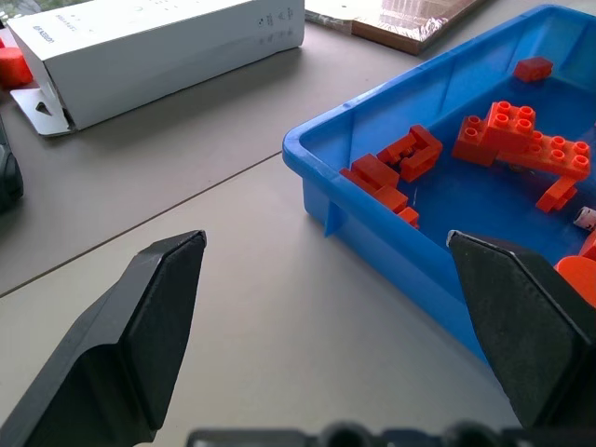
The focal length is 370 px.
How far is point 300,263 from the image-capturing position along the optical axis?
0.219 metres

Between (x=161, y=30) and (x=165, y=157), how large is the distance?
0.105 m

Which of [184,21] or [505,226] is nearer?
[505,226]

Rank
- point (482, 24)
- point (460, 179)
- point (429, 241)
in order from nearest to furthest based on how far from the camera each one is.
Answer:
1. point (429, 241)
2. point (460, 179)
3. point (482, 24)

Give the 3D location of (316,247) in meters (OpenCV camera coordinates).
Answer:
(0.012, 0.014, 0.227)

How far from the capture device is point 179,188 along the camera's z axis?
0.256m

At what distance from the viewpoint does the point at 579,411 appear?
6.0 cm

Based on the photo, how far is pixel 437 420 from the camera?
163 mm

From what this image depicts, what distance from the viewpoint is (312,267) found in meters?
0.217

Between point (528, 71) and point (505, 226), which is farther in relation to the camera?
point (528, 71)

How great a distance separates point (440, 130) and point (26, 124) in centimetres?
34.2

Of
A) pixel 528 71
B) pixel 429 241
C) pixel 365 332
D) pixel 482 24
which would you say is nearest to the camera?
pixel 429 241

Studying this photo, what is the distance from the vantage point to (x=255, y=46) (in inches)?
14.07

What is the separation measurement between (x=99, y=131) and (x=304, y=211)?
19.0 centimetres

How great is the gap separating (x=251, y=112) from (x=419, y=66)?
14.1 cm

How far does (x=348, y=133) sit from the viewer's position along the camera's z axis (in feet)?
0.752

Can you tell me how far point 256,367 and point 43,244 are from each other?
0.154m

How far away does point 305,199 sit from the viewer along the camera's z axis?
23.2 centimetres

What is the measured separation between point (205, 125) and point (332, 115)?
13.3 cm

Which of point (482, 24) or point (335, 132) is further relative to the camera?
point (482, 24)

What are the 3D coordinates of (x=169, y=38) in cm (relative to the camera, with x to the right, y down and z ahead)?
(-10.4, -15.2, 29.6)

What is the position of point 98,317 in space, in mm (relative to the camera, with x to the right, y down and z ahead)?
(-35, 16, 63)

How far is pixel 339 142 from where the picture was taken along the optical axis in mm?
229
